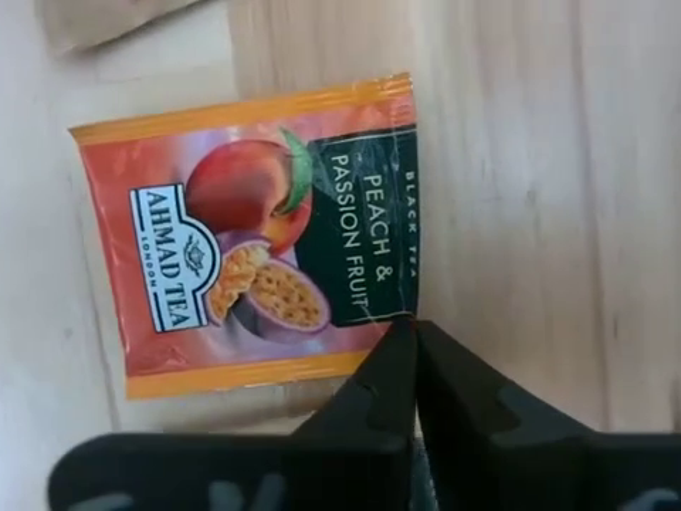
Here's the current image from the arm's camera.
What's the length of the vector from the surface at (546, 398) to the orange peach sachet near (254, 234)?
A: 4.8 cm B: 3.2 cm C: 7.2 cm
C
What's the length of the vector from the surface at (339, 50) to the surface at (328, 256)?
A: 9.3 cm B: 4.3 cm
B
What's the length of the vector from the surface at (386, 171) to the surface at (226, 141)?
A: 6.6 cm B: 3.4 cm
B
What's the length of the vector from the surface at (75, 288) to the surface at (563, 344)?
A: 11.1 cm B: 46.9 cm C: 22.8 cm D: 5.4 cm
A
How far back from the lens is the orange peach sachet near (254, 234)?
A: 10.0 cm B: 18.6 cm
A
Find the distance between the surface at (75, 288) and the camera.
A: 22.3 cm B: 11.1 cm
B
Find out if the surface at (328, 256) is farther than 24 cm from the camera
A: No B: Yes
A
Work out how far the surface at (226, 141) is from the camera's viewpoint.
A: 9.8 cm B: 17.1 cm C: 5.6 cm D: 3.2 cm
A
